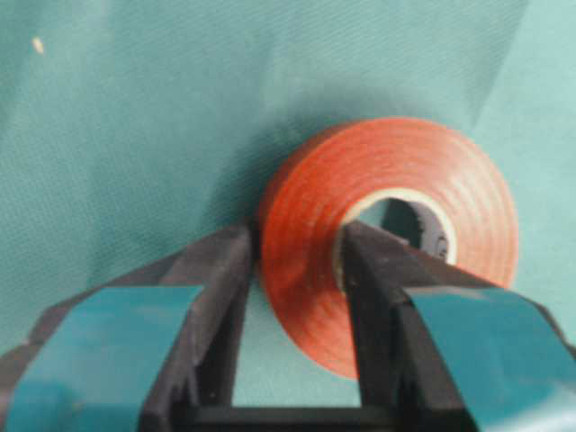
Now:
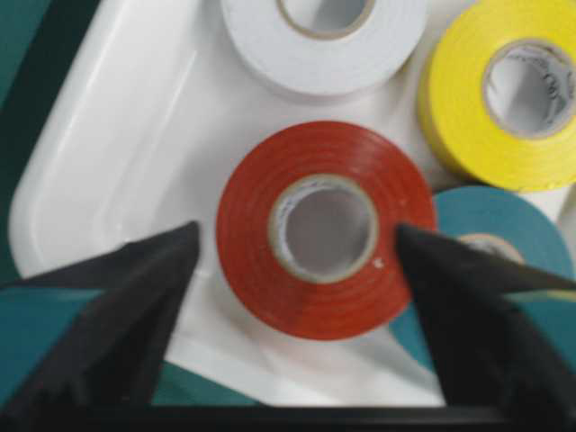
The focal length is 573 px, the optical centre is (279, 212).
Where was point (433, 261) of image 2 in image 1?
on the gripper
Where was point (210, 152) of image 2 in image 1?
out of view
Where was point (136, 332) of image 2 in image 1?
on the gripper
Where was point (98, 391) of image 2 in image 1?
on the gripper
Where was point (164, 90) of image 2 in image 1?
out of view
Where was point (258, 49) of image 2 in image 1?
out of view
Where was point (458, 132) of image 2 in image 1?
out of view
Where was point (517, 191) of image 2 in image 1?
out of view
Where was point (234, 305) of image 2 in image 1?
out of view
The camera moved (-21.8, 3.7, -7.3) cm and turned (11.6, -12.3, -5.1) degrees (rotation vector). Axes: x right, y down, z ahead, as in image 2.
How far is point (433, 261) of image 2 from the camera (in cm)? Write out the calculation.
In image 1: it moves with the camera, so can't triangulate
Depth by eye ~ 12.4 cm
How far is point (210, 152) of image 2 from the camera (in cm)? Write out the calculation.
In image 1: out of view, so can't triangulate
Depth by eye ~ 22.4 cm
